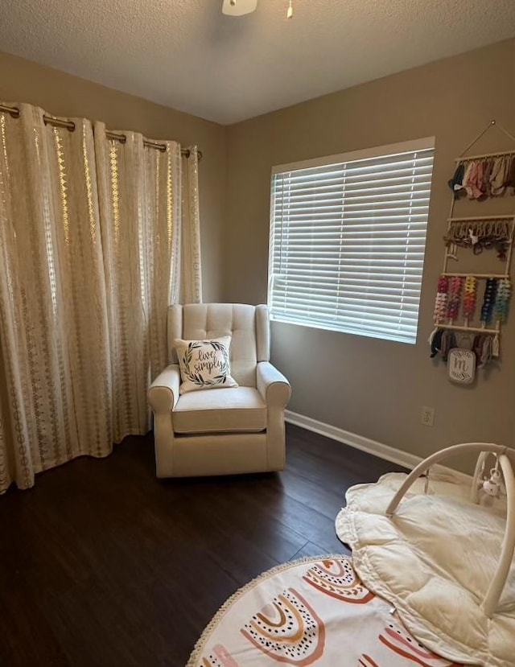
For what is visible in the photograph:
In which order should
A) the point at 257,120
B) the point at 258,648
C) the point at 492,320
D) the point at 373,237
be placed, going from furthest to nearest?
the point at 257,120 > the point at 373,237 > the point at 492,320 > the point at 258,648

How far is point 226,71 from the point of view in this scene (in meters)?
2.18

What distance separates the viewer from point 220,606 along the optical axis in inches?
55.7

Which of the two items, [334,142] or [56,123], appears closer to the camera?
[56,123]

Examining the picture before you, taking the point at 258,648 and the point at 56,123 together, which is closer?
the point at 258,648

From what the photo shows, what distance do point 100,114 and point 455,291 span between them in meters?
2.45

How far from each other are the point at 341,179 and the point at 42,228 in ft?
6.26

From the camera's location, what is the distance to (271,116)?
2.81 meters

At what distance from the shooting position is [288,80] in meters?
2.28

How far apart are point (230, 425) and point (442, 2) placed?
2.22m

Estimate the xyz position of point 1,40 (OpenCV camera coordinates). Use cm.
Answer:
(-131, -150, 188)

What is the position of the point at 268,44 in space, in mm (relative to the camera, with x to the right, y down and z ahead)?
(56, -1482, 1893)

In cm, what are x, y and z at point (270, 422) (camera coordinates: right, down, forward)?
(8, 52, 216)

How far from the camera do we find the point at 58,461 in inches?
92.1

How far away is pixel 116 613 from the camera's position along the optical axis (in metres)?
1.39

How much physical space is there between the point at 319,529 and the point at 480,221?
1.81 meters

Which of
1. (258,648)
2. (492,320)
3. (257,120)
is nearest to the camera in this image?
(258,648)

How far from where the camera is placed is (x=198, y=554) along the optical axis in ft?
5.44

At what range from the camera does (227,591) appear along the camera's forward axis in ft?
4.84

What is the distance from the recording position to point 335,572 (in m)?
1.57

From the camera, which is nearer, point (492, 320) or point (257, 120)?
point (492, 320)

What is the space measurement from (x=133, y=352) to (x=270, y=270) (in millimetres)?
1244

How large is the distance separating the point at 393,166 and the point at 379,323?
99cm
